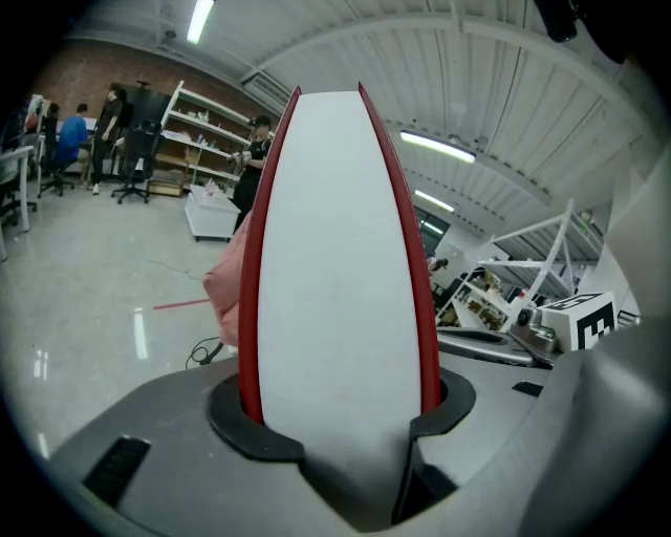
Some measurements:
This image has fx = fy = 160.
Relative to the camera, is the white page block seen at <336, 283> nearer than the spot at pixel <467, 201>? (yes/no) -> yes
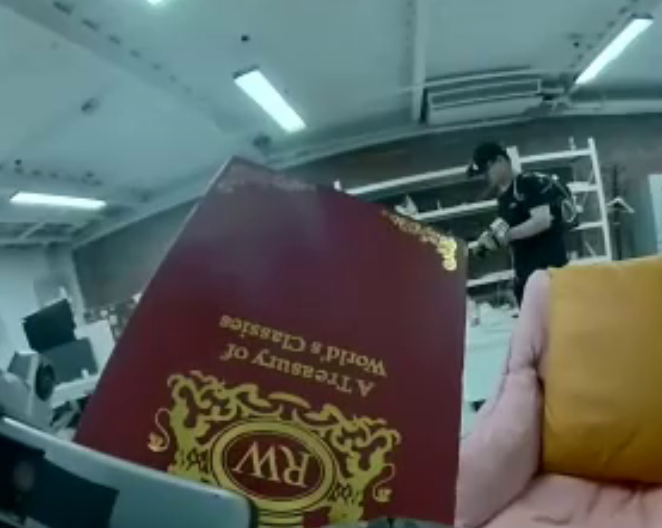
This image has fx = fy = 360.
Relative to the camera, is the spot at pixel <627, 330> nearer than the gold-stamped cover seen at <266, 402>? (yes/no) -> no
